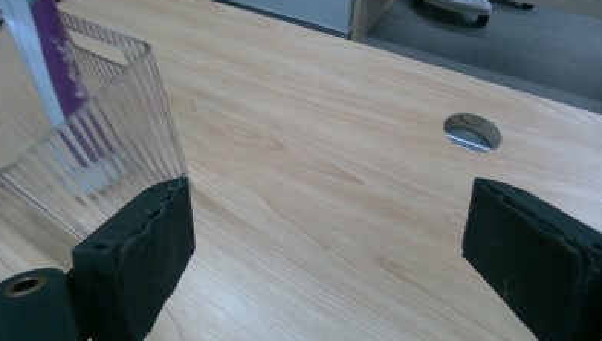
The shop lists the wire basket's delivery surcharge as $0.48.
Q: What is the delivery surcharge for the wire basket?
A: $0.48
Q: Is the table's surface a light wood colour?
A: Yes, the surface has a light wood colour with visible grain.
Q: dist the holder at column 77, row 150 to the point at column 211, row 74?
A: 0.218 m
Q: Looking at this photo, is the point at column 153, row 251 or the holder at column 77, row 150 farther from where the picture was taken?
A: The holder at column 77, row 150
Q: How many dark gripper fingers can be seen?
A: Two dark gripper fingers can be seen.
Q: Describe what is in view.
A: A light wood-grain desk fills most of the view, with a wire basket on the left holding a purple and white item. Dark gripper fingers reach in from the lower left and lower right, and a round hole is set into the desk on the right. Grey flooring is visible beyond the far edge.
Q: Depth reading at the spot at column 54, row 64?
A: 0.196 m
